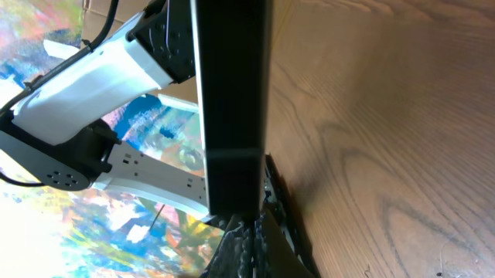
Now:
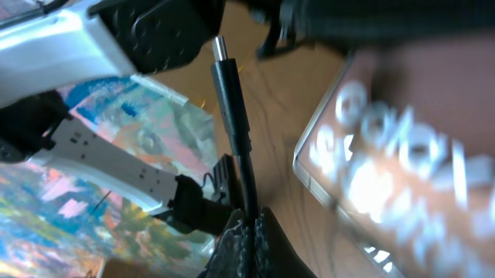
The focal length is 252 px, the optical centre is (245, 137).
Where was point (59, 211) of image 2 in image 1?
[127, 238]
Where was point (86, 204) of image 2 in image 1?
[148, 227]
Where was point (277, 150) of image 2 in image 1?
[312, 139]
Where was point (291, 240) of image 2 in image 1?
[344, 224]
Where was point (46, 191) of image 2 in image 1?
[113, 221]
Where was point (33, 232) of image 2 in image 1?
[110, 260]
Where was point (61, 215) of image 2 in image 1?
[129, 240]
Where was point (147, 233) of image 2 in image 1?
[208, 246]
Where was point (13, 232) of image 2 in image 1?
[94, 261]
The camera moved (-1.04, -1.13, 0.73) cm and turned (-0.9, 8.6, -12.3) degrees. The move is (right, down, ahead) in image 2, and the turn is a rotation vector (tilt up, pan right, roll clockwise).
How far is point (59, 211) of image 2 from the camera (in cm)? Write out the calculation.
In image 1: (127, 238)
Lens distortion: small
With the camera's turn undone = (127, 238) rotated by (0.9, -8.6, 12.3) degrees = (57, 209)
Shift in x = 57 - 59 = -2 px, too small to triangulate
Depth ≈ 118.0 cm
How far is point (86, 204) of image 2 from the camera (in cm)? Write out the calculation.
In image 1: (148, 227)
Lens distortion: small
With the camera's turn undone = (148, 227) rotated by (0.9, -8.6, 12.3) degrees = (84, 201)
Shift in y = 201 - 204 = -3 px, too small to triangulate
Depth ≈ 118.2 cm
